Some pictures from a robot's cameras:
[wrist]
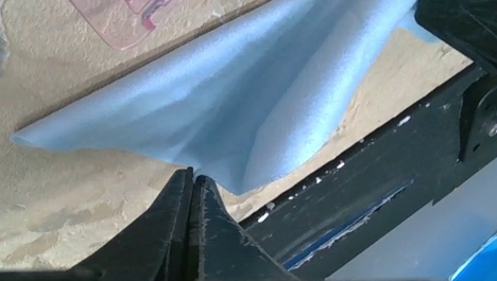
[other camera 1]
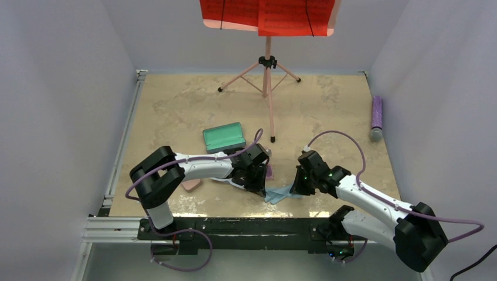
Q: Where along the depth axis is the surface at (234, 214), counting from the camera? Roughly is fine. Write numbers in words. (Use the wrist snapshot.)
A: Twenty-one centimetres
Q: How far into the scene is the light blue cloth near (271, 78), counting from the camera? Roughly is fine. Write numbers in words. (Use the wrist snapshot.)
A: Fifteen centimetres
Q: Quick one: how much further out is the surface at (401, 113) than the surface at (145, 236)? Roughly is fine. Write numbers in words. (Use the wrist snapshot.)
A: Fifteen centimetres
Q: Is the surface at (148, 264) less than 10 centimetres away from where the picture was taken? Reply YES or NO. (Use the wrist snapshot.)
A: YES
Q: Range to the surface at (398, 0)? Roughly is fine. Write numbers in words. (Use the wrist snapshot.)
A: Fourteen centimetres
